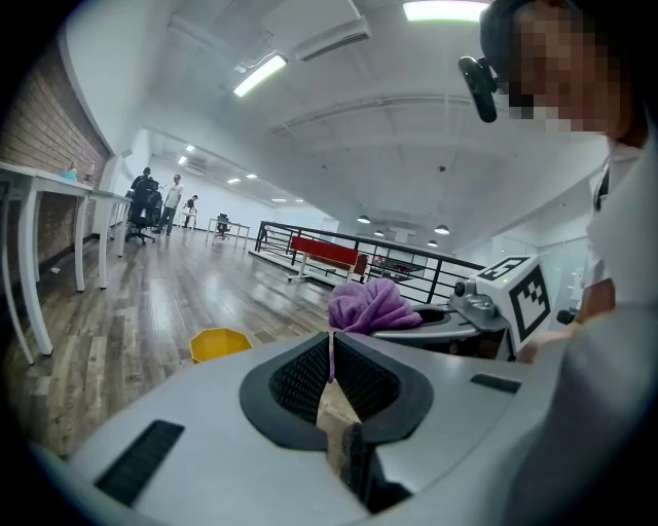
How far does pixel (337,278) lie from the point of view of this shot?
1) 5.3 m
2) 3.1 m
2
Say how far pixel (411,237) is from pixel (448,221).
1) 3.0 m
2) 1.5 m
2
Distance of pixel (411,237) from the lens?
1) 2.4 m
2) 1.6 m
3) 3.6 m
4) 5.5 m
4
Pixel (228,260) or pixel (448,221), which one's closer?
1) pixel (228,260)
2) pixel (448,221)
1
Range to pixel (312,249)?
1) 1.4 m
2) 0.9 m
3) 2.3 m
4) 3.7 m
3
